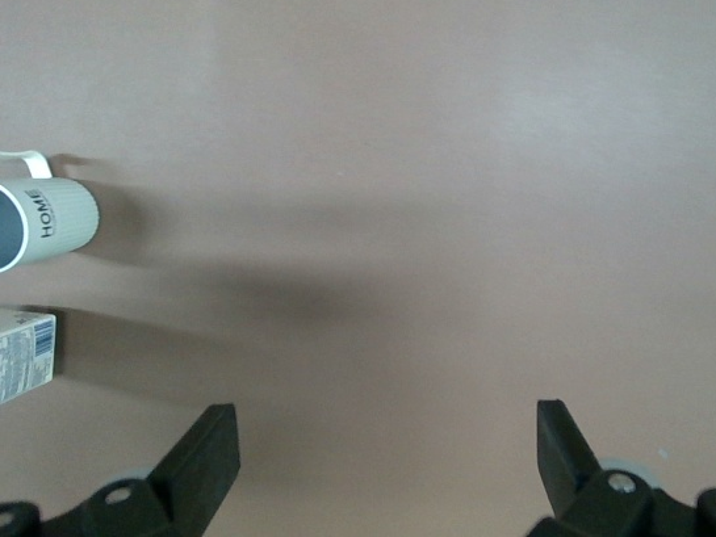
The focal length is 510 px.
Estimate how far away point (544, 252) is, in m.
0.503
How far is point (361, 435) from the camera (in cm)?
53.9
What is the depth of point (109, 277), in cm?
52.8
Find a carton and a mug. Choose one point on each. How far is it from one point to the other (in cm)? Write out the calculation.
Carton: pixel (26, 352), depth ≈ 48.5 cm
Mug: pixel (46, 219), depth ≈ 44.9 cm
Gap across the image ≈ 13.6 cm
Depth gap = 48.5 − 44.9 = 3.6 cm
Distance = √(gap across the image² + depth gap²) = √(13.6² + 3.6²) = 14.1 cm
